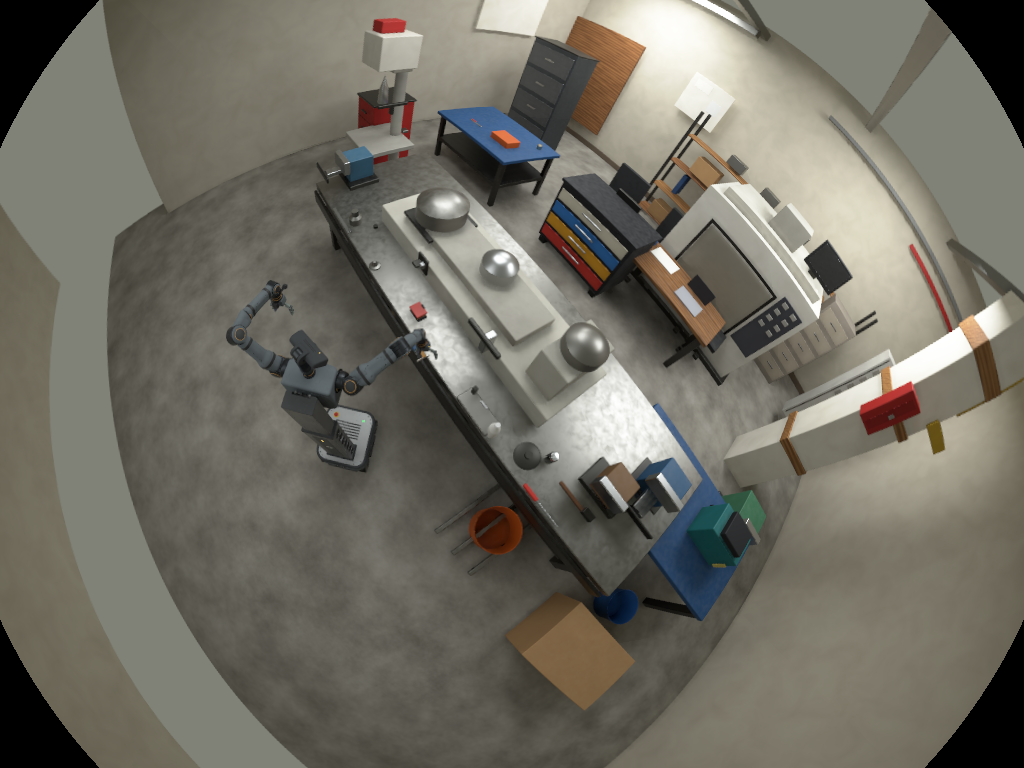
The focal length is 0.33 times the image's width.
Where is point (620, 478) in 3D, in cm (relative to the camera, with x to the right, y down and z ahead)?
(66.8, 58.2, 196.6)

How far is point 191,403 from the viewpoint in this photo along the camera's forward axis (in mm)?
2185

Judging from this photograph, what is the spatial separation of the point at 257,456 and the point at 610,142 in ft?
24.528

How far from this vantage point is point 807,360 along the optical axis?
3.787 meters

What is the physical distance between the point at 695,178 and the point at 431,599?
21.138ft

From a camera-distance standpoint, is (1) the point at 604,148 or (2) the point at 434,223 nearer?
(2) the point at 434,223

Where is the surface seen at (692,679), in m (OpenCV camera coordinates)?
(2.043, 3.345, 2.413)

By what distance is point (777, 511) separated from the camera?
364.2 centimetres

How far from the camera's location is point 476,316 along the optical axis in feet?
7.081

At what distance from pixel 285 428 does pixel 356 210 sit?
6.271ft

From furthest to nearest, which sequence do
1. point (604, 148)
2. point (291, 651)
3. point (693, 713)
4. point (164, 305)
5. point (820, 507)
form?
point (604, 148) > point (820, 507) > point (164, 305) > point (693, 713) > point (291, 651)

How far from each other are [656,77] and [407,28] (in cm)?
416.7

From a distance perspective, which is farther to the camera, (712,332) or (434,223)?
(712,332)

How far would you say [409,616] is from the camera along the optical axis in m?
2.176

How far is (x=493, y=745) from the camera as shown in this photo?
5.887 ft

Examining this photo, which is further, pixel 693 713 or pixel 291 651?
pixel 693 713

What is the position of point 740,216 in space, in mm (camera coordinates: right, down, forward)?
(2484, -1821, 2795)

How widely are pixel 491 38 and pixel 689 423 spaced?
6.837 m

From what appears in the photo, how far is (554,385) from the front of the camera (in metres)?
1.915

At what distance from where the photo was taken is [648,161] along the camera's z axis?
5.059 metres

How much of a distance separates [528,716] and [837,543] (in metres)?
3.941

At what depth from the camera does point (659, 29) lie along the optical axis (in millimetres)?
3082

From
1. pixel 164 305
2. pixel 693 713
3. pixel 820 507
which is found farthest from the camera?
pixel 820 507
